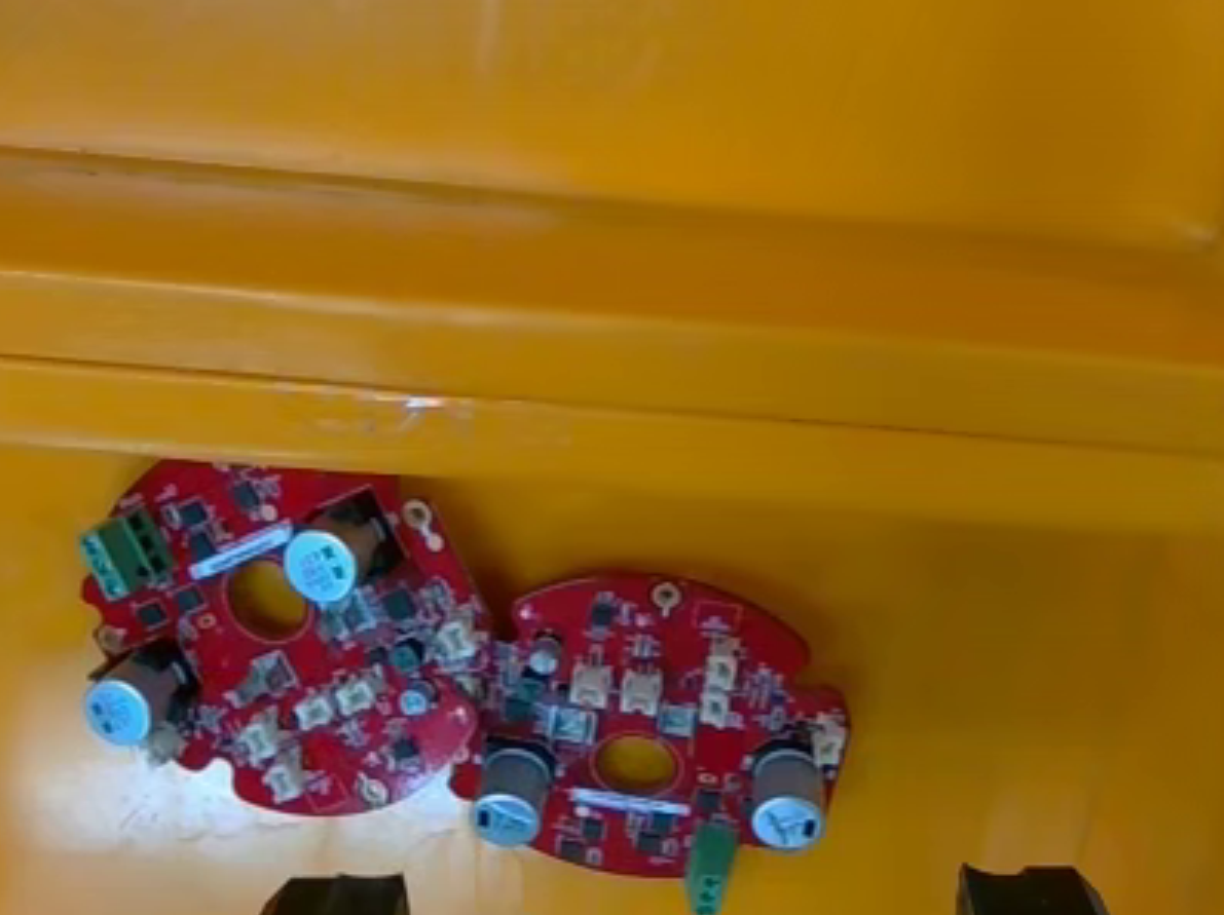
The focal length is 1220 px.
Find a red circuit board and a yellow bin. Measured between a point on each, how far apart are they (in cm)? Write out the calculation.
Red circuit board: pixel (390, 688), depth ≈ 26.6 cm
Yellow bin: pixel (960, 50), depth ≈ 24.0 cm
Gap in the image plane ≈ 18.0 cm
Depth gap = 26.6 - 24.0 = 2.6 cm
Total distance = sqrt(gap in the image plane^2 + depth gap^2) = sqrt(18.0^2 + 2.6^2) = 18.2 cm
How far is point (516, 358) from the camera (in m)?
0.19
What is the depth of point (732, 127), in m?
0.24
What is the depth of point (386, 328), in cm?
18.8
